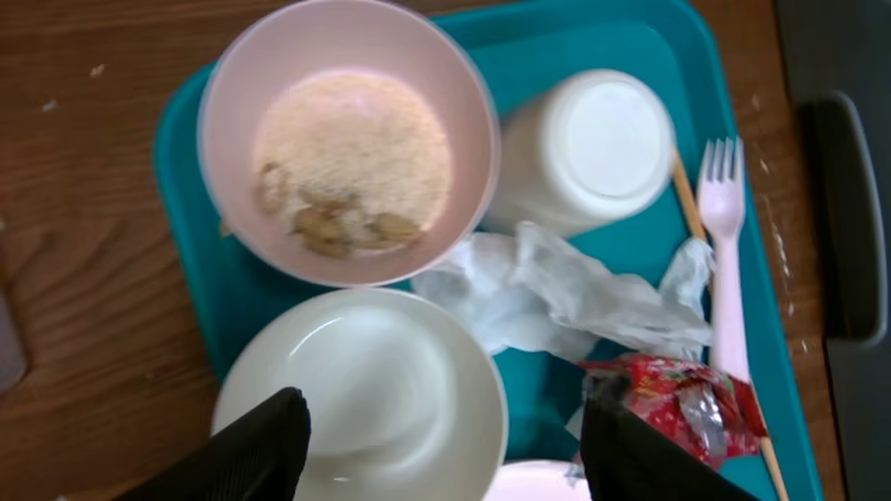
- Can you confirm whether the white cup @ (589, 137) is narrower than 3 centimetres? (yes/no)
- no
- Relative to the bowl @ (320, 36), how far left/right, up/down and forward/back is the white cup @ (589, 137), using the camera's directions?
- right 10.6 centimetres; down 4.9 centimetres; back 2.5 centimetres
